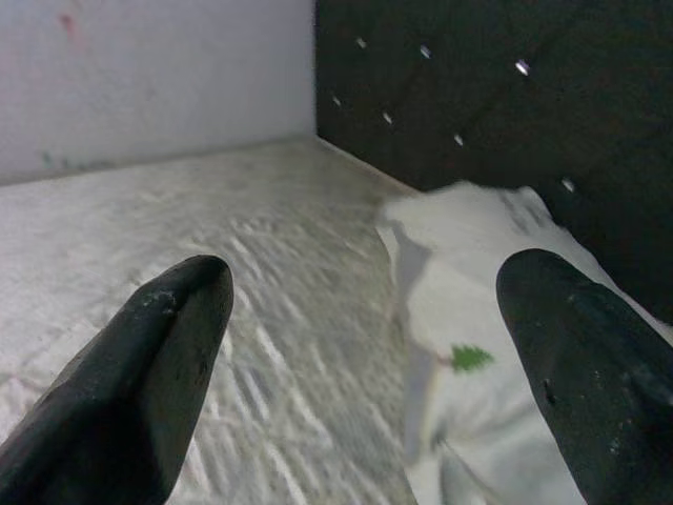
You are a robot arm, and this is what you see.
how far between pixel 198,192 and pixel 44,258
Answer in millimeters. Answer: 376 mm
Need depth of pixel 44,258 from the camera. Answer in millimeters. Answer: 832 mm
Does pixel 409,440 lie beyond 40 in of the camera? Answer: no
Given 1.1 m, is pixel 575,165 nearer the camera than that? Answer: yes
